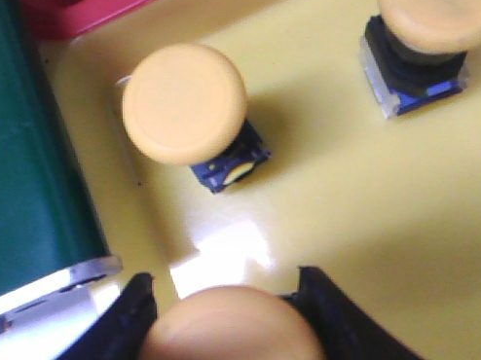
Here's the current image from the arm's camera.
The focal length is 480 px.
If something struck the glossy yellow plastic tray near 413,207 on its left as seen in the photo, would the glossy yellow plastic tray near 413,207 move toward the edge or the middle of the frame?
The edge.
Looking at this photo's reflection in a mirror, which side of the picture is the glossy yellow plastic tray near 413,207 on, right or left?
Left.
